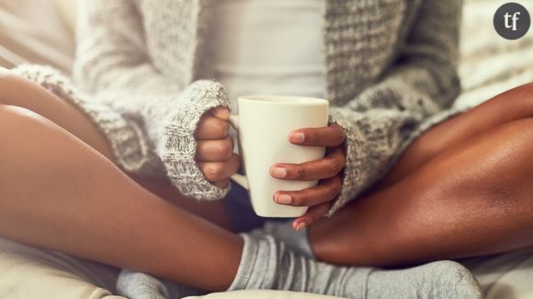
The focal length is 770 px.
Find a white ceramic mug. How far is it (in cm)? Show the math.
Location: (275, 146)
Endpoints: (263, 216), (284, 96)
Size in the image = √((284 - 263)² + (216 - 96)²) = 122 px
Real size ≈ 11.2 cm
Distance = focal length × real size / size in the image = 770 × 11.2 / 122 = 70.7 cm
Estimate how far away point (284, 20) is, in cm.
92.1
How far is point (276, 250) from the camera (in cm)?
79.3
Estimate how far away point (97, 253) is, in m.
0.74
